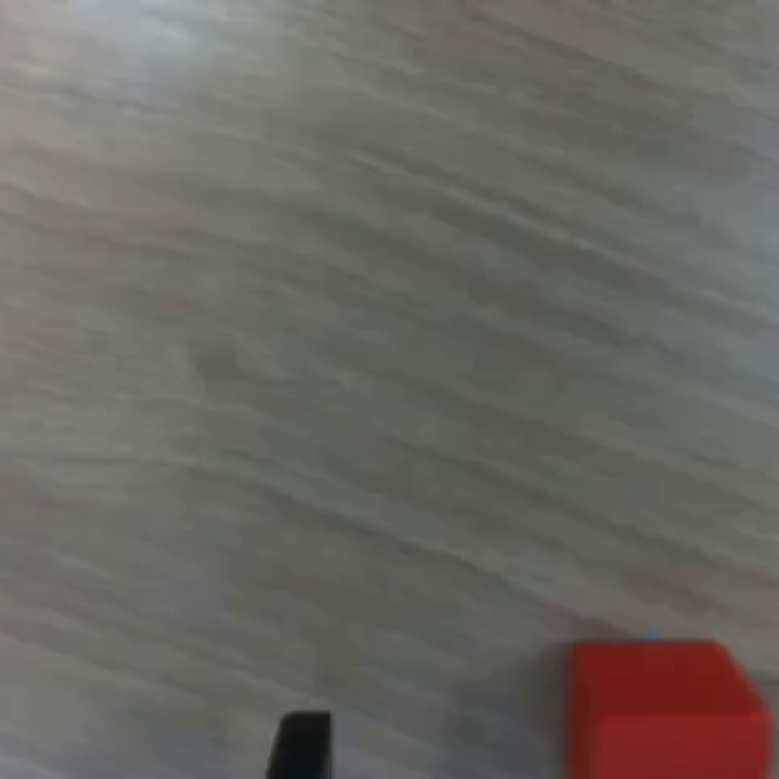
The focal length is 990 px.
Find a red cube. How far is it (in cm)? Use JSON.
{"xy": [666, 708], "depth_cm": 14.5}
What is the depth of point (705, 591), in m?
0.167
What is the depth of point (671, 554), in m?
0.166
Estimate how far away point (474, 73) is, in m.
0.155
